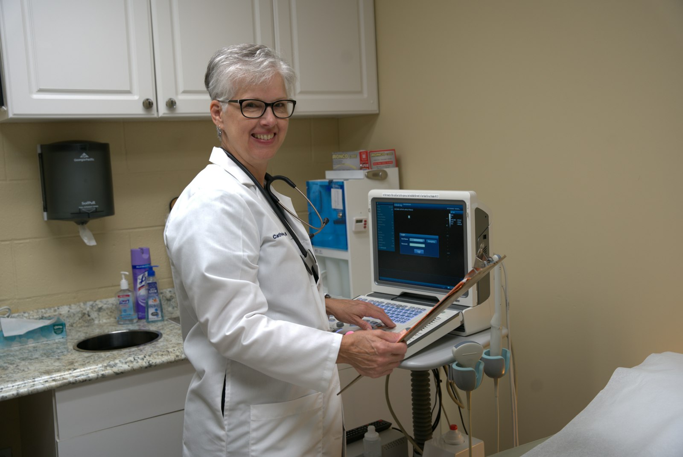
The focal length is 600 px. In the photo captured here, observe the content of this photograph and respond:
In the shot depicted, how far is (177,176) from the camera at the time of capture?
253 cm

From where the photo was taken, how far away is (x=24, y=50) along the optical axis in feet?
6.27

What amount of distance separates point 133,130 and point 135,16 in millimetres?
495

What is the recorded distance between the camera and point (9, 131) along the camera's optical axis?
7.16 ft

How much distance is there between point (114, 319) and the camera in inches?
94.7

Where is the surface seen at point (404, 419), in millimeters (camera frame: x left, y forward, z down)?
(-250, 2367, 755)

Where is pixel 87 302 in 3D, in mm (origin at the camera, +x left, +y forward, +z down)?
(1001, 2352, 289)

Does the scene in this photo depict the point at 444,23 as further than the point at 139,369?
Yes

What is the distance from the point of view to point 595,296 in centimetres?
182

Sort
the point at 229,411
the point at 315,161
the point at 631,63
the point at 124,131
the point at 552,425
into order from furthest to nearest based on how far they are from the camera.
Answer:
the point at 315,161 → the point at 124,131 → the point at 552,425 → the point at 631,63 → the point at 229,411

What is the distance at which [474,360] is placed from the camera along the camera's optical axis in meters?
1.32

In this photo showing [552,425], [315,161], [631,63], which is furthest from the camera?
[315,161]

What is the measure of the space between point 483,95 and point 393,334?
1198mm

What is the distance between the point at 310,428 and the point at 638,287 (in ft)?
3.39

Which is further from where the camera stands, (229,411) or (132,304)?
(132,304)

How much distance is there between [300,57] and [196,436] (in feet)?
5.27

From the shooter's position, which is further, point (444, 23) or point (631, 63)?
point (444, 23)

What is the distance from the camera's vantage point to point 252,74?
1.27 m

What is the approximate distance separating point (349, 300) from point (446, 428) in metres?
1.24

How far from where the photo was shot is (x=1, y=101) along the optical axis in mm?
1942

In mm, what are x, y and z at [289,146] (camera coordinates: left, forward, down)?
(243, 2791, -381)

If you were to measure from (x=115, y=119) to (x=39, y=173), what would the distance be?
0.35m

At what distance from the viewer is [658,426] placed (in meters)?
1.15
